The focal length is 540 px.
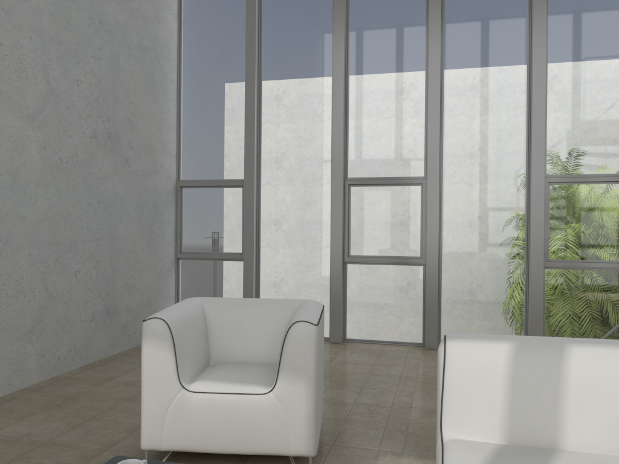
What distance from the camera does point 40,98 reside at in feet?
12.5

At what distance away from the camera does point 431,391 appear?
3.69 meters

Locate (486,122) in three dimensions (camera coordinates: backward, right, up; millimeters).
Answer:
(-5007, 1651, 1025)

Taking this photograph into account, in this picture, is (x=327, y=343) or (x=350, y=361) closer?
(x=350, y=361)

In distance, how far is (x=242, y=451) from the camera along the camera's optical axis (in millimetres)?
2425

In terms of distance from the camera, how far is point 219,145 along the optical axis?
566 cm

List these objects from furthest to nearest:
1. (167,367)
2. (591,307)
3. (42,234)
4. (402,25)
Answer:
1. (402,25)
2. (591,307)
3. (42,234)
4. (167,367)

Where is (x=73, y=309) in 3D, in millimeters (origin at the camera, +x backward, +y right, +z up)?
(-4168, -1835, -604)

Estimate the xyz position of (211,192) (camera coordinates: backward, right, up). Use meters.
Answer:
(-5.68, -1.04, 0.42)

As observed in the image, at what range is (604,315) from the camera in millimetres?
4765

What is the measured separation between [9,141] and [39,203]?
0.48 meters

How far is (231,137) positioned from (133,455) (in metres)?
3.66

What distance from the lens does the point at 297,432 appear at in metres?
2.40

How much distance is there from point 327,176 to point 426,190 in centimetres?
99

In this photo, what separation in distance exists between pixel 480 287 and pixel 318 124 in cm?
223

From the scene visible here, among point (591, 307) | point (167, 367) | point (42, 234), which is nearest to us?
point (167, 367)

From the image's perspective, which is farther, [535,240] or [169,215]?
[169,215]

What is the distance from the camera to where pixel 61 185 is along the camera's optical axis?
4.02 meters

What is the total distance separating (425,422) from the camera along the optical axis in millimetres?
3107

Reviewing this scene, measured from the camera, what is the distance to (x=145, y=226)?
5158 mm

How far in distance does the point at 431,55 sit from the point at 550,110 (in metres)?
1.19

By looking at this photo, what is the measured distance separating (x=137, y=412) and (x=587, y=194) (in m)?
4.11

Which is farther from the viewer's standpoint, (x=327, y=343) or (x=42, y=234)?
(x=327, y=343)
